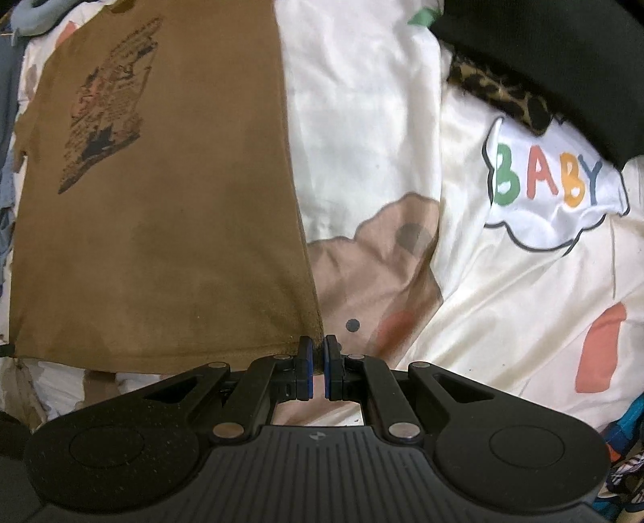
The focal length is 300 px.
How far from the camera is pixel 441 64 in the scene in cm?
18.5

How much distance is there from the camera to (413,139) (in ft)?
0.657

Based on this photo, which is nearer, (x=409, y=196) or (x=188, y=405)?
(x=188, y=405)

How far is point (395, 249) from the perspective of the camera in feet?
0.704

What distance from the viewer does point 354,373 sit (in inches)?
3.77

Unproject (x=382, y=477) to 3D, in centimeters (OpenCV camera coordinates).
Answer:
(1.1, 3.6, 4.3)

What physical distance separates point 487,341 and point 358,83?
230mm

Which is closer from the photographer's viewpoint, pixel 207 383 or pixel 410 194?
pixel 207 383

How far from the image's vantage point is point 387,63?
202 millimetres

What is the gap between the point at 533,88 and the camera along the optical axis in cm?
15.3

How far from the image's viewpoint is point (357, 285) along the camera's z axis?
0.726 feet

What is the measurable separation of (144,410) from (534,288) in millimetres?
244

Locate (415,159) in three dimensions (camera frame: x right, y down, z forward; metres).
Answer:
(0.071, -0.083, 0.201)

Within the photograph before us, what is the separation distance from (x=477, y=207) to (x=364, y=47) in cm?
17.1

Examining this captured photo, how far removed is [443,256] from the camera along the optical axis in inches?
7.73

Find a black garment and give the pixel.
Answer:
[564, 60]

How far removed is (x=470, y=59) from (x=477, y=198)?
12.2 cm

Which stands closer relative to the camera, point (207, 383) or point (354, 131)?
point (207, 383)
